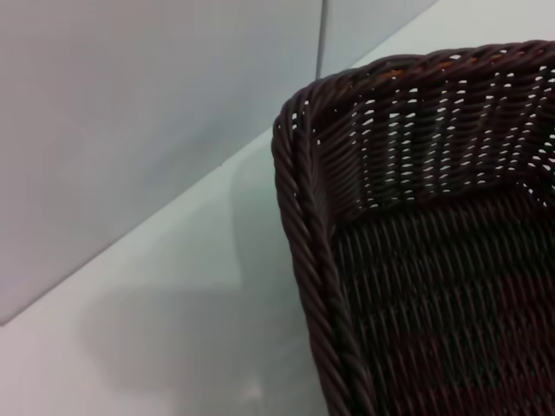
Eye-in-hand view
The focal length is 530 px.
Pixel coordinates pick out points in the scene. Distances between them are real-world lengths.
measured distance point <278, 266> to point <191, 241> = 66 millimeters
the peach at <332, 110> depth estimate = Peach not visible
